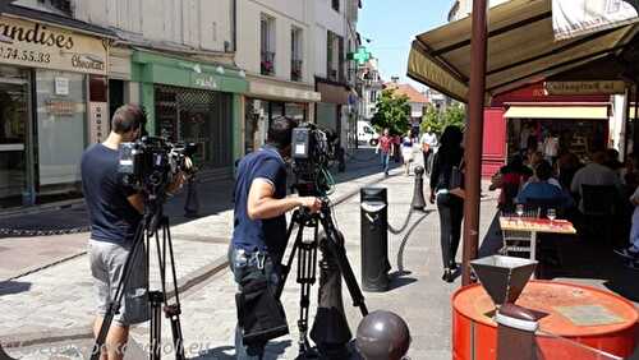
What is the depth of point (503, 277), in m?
2.480
